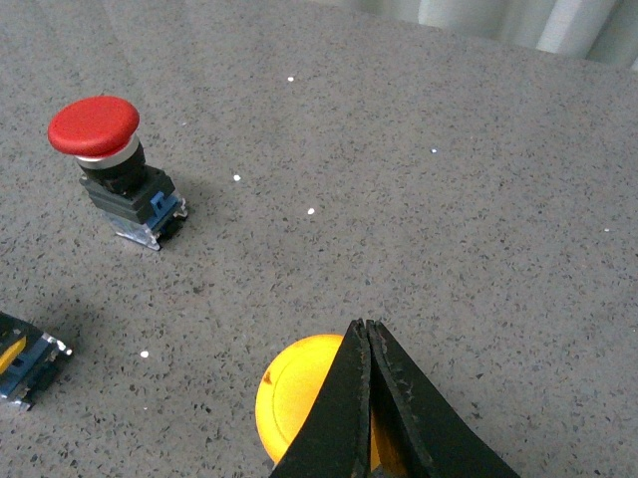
(1) What's the camera depth reading for the spot at pixel 422,310? In inches, please.
Solution: 7.8
(2) Give me the range from the camera to the spot at pixel 252,153. In inches, please.
Solution: 10.4
(3) For the log: distance between the spot at pixel 183,41 and the spot at pixel 282,146? In inches, please.
Solution: 6.7
(4) Next, the distance between the spot at pixel 422,310 and the spot at pixel 252,153. In inches, please.
Solution: 5.9
